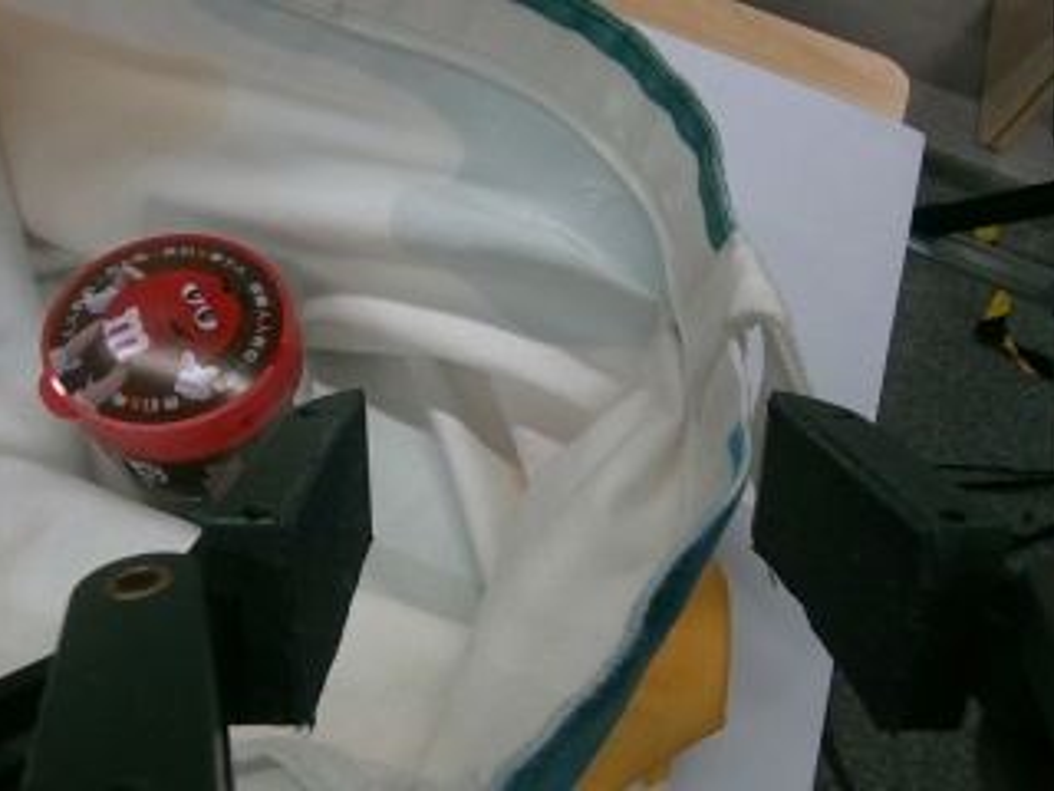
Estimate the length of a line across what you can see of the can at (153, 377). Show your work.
Actual size ≈ 6.5 cm
Endpoints: (96, 442), (261, 258)
Size in the image = √((261 - 96)² + (442 - 258)²) = 247 px
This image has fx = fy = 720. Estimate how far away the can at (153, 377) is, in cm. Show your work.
Depth = focal length · actual size / size in the image = 720 · 6.5 / 247 = 18.9 cm
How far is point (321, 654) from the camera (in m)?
0.078
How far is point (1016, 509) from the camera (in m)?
0.996
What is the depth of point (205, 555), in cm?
6.8
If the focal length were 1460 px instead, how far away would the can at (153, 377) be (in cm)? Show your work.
Depth = focal length · actual size / size in the image = 1460 · 6.5 / 247 = 38.4 cm
